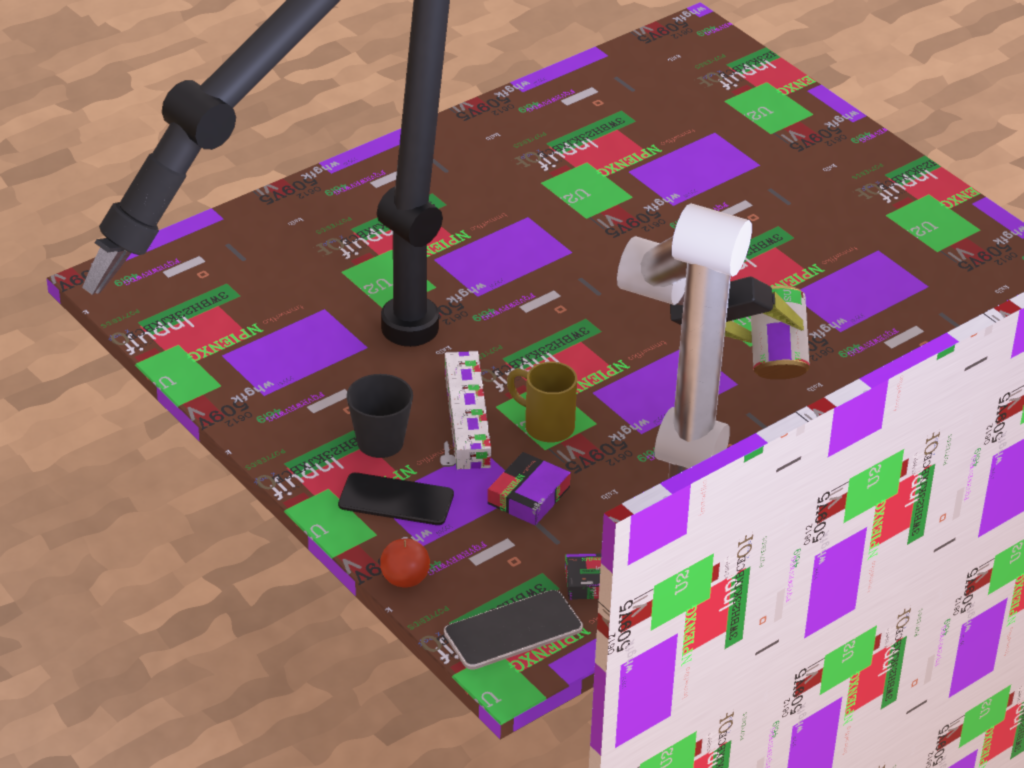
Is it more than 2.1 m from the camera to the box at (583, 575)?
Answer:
Yes.
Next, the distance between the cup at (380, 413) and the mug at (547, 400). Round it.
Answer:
My estimate is 0.2 m.
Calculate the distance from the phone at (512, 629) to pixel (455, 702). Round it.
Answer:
I get 1.0 m.
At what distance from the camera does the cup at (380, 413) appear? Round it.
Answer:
Close to 3.7 m.
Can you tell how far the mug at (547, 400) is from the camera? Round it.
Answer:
That's 3.6 m.
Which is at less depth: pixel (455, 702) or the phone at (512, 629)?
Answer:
The phone at (512, 629), by the look of it.
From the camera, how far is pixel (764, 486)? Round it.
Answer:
Maybe 3.0 m.
